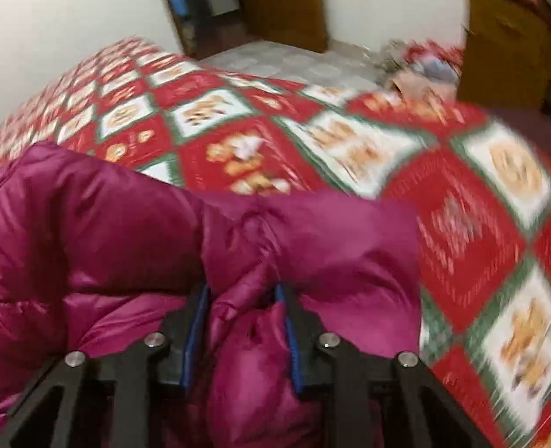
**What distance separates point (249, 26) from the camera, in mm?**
2126mm.

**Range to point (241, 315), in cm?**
10.3cm.

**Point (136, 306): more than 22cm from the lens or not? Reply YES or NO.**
NO.

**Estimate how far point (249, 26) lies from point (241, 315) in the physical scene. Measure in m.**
2.844m.

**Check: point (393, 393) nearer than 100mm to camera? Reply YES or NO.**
YES.

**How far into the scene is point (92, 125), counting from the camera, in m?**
0.309m.

